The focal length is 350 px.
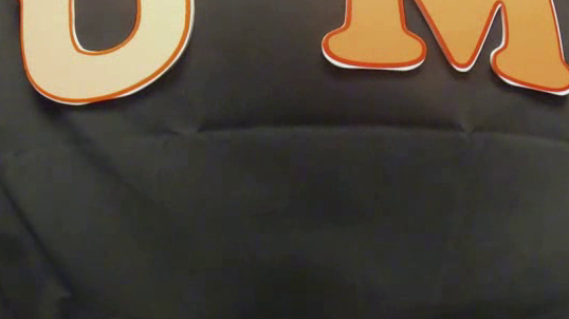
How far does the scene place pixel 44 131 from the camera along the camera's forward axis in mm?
425

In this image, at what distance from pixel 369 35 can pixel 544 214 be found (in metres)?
0.359

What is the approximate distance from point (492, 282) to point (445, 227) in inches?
5.72

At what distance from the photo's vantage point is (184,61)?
0.378 metres

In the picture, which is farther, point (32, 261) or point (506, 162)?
point (32, 261)

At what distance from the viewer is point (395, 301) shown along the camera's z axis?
1.447 feet

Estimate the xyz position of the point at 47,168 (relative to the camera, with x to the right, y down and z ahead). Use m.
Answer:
(-0.355, -0.006, 0.440)

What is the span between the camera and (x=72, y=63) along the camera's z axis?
1.274 feet

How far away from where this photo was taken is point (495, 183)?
0.387m

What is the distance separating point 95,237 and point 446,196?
501 mm

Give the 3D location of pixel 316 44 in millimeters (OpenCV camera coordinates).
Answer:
(36, -147, 363)

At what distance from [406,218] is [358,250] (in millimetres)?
80

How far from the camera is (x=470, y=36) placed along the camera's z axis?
13.65 inches

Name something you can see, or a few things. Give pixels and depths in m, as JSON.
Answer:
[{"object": "black cloth wall", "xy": [257, 267], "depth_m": 0.444}]

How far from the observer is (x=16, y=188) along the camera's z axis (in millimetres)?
458

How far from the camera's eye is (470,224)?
1.324 feet
